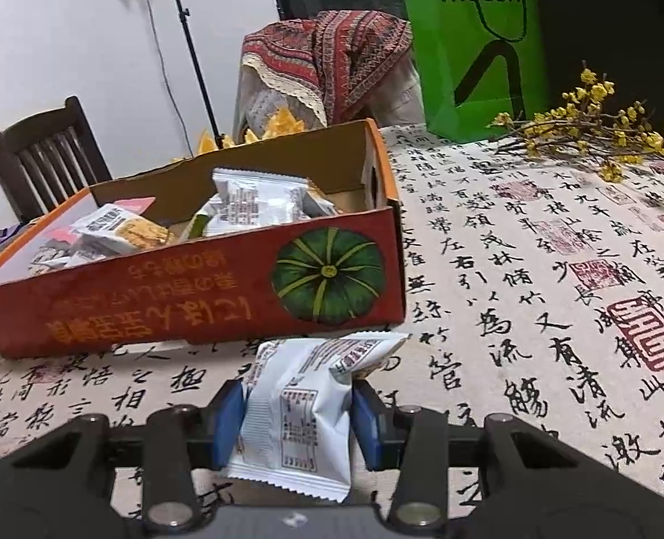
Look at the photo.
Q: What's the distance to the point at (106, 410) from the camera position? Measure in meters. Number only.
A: 0.206
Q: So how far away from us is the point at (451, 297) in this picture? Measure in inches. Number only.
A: 9.6
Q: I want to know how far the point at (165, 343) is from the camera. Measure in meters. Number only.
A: 0.255
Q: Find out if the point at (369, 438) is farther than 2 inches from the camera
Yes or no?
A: yes
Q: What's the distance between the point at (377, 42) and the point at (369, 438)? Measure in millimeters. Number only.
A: 1120
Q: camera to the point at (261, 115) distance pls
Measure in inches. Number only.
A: 43.0
